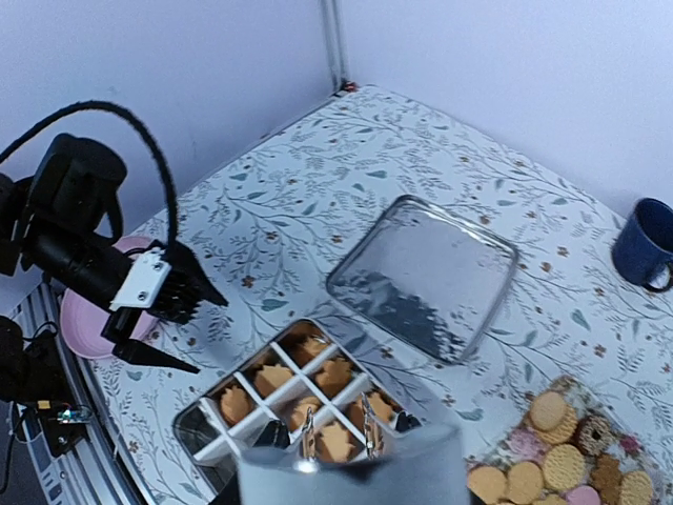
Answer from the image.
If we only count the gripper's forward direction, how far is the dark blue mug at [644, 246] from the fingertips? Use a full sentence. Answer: The along-axis distance from the fingertips to the dark blue mug at [644, 246] works out to 22.6 cm.
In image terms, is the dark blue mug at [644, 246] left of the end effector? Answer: No.
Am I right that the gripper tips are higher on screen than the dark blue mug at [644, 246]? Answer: No.
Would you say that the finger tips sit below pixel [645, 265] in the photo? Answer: Yes.
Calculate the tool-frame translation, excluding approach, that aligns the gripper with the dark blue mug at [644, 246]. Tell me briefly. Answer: Move 36.4 cm right and 4.4 cm down.
